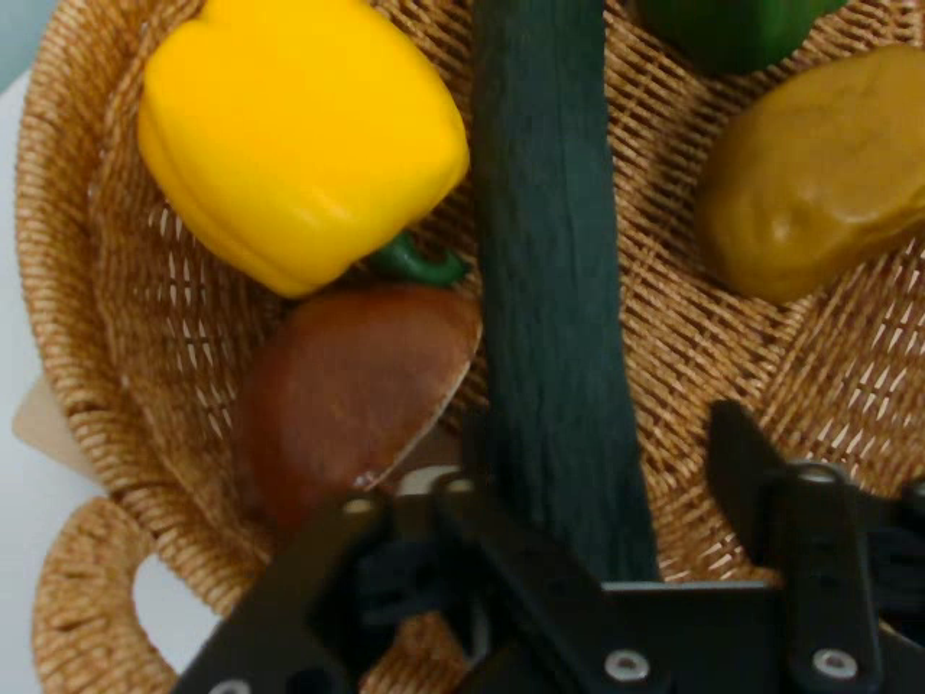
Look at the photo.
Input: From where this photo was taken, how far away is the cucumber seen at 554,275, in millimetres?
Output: 219 millimetres
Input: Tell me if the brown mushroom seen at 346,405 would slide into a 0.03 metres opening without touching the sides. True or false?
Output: false
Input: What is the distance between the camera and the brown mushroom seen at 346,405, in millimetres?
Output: 206 millimetres
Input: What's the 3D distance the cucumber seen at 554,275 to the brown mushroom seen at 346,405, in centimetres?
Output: 6.1 centimetres
